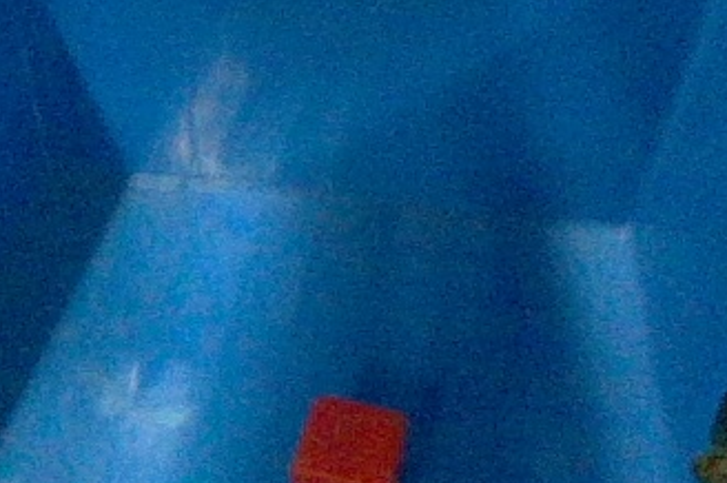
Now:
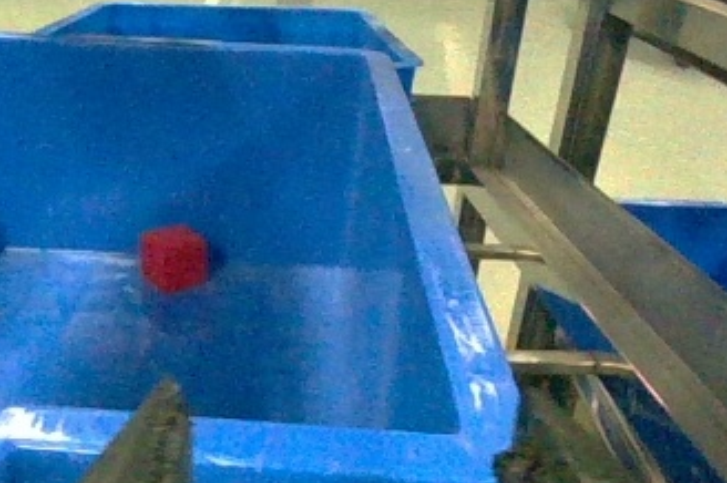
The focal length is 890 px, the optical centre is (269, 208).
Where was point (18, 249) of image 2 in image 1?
[148, 178]
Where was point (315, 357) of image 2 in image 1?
[616, 437]
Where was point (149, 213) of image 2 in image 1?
[338, 139]
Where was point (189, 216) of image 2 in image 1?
[399, 145]
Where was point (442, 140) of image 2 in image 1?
out of view
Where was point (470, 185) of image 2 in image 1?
out of view
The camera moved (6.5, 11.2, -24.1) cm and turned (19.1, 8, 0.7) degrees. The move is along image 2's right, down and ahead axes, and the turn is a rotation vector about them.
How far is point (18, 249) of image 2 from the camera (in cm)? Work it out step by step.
Match in image 1: (148, 178)
Lens distortion: small
With the camera's turn undone = (148, 178) rotated by (-19.1, -8, -0.7) degrees = (10, 490)
Parallax in y = 490 − 249 = 241 px
Pixels from centre = 490 − 208 = 282 px
Depth = (focal length × move down − pixels from centre × move ahead) ÷ parallax = (890 × 11.2 − 282 × (-24.1)) ÷ 241 = (9968 − (-6796.2)) ÷ 241 = 16764.2 ÷ 241 = 69.6 cm
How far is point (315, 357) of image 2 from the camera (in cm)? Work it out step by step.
Match in image 1: (616, 437)
Lens distortion: small
With the camera's turn undone = (616, 437) rotated by (-19.1, -8, -0.7) degrees = (525, 772)
Parallax in y = 772 − 357 = 415 px
Pixels from centre = 772 − 208 = 564 px
Depth = (focal length × move down − pixels from centre × move ahead) ÷ parallax = (890 × 11.2 − 564 × (-24.1)) ÷ 415 = (9968 − (-13592.4)) ÷ 415 = 23560.4 ÷ 415 = 56.8 cm
